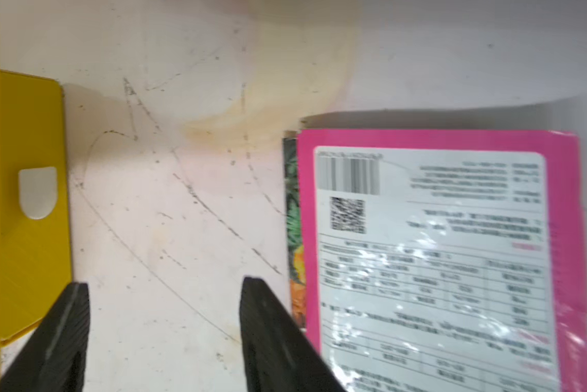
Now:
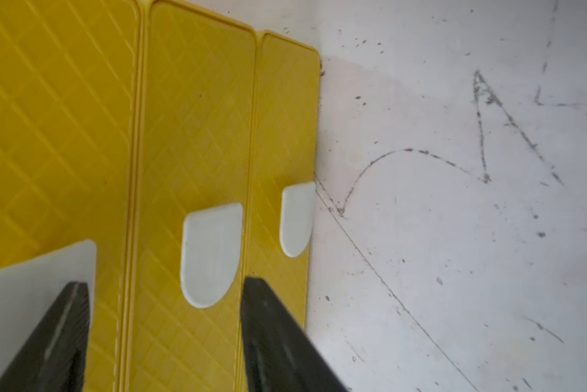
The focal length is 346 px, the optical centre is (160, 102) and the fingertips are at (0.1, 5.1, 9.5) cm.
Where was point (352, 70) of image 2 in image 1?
[76, 89]
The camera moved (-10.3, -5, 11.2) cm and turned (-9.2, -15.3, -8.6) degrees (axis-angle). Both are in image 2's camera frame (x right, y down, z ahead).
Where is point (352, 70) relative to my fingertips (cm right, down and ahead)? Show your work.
Same point in image 1: (76, 89)
Lens distortion: small
With the camera's turn undone = (76, 89) rotated by (9.2, 15.3, 8.6) degrees = (176, 28)
Shift in x = 176 - 352 = -176 px
Pixels from centre = 176 - 160 = 16 px
Depth = (focal length * move right - pixels from centre * move ahead) / shift = (346 * (-10.3) - 16 * 11.2) / (-176) = (-3563.8 - 179.2) / (-176) = -3743 / (-176) = 21.3 cm
Right of the camera ~ 11.9 cm
Down from the camera ~ -1.8 cm
From the fingertips = (right, down, depth) - fingertips = (11.9, -1.8, 21.3) - (0.1, 5.1, 9.5) = (11.8, -6.9, 11.8) cm
If I closed now, would that point be between the fingertips? no
